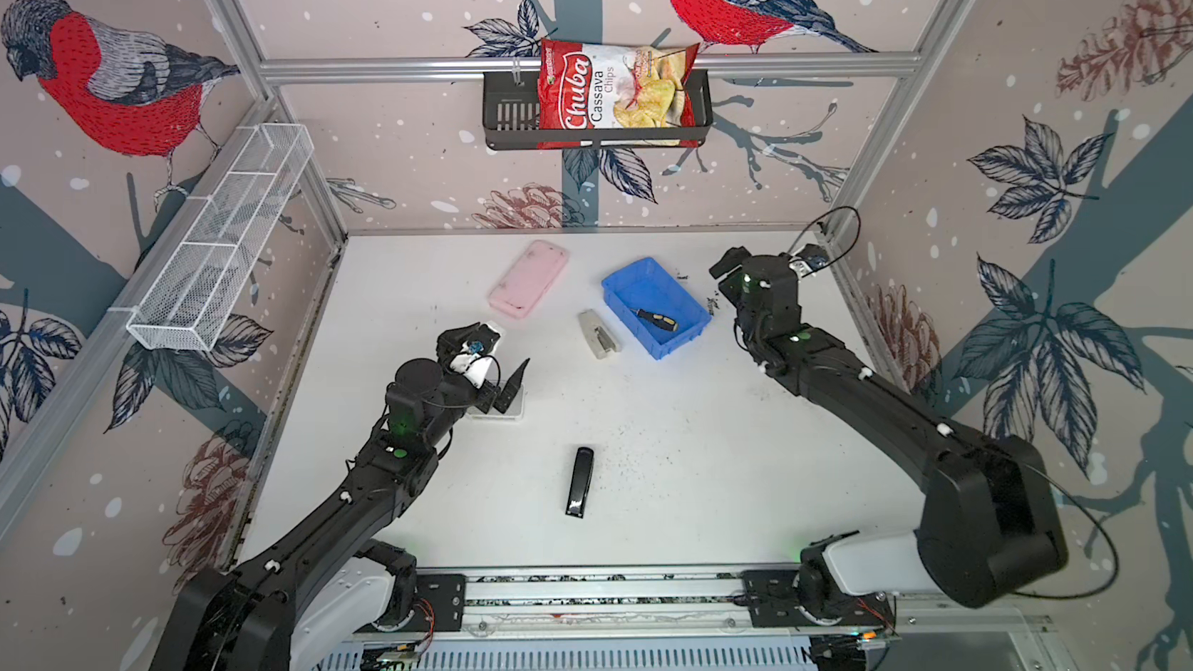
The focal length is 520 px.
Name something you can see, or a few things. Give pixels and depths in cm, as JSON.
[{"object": "black yellow handled screwdriver", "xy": [666, 322], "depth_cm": 103.6}, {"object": "grey small stapler", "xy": [601, 342], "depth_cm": 100.2}, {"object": "pink phone case", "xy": [526, 277], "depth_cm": 113.1}, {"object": "aluminium base rail", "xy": [708, 602], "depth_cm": 76.0}, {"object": "red cassava chips bag", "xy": [584, 85], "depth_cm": 89.1}, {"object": "black stapler", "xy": [576, 502], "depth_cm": 81.0}]
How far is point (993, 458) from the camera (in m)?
0.458
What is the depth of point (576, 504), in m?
0.808
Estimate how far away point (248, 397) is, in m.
0.936
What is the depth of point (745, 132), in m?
1.089
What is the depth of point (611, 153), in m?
1.127
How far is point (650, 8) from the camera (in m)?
0.901
